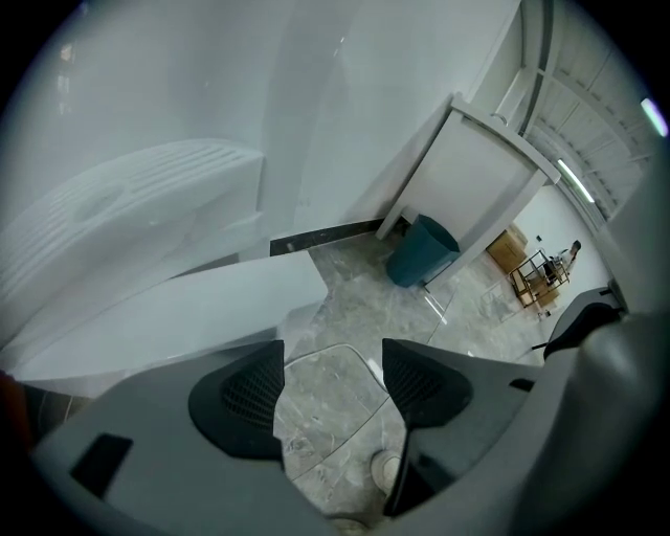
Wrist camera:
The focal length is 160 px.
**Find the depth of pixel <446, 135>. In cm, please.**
Approx. 47.5 centimeters

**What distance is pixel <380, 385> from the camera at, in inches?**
Approx. 16.0 inches

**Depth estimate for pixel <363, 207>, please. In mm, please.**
Approx. 691 millimeters

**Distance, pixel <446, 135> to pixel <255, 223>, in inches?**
Approx. 33.3 inches

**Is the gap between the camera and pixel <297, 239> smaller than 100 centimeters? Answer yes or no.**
Yes

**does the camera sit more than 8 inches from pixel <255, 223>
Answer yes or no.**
No

